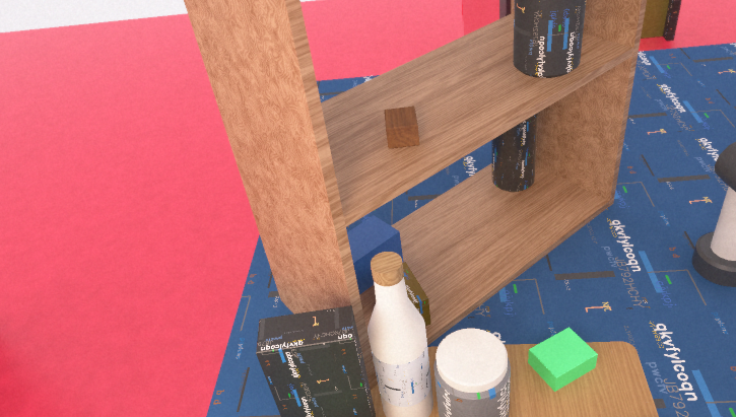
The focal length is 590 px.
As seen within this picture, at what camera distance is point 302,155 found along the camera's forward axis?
538mm

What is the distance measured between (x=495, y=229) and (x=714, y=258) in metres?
0.294

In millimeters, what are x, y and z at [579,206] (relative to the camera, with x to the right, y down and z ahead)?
(329, -3, 913)

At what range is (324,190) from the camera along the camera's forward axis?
0.535m

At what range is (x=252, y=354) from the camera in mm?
787

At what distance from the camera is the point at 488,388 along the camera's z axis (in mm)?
587

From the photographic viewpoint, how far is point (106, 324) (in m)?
2.206

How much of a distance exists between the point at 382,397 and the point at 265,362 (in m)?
0.171

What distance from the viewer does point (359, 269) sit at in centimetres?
80.5

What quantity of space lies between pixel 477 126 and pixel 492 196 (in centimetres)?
32.3

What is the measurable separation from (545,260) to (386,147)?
34.3cm

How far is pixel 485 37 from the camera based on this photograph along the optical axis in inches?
33.14

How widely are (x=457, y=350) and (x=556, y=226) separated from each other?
13.82 inches

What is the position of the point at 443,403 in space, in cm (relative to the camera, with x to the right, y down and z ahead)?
(8.0, 20.7, 62.6)

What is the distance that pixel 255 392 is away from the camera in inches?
29.10

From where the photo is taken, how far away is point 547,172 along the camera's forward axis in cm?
99.1

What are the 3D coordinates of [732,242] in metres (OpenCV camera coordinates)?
(0.465, 0.044, 0.740)
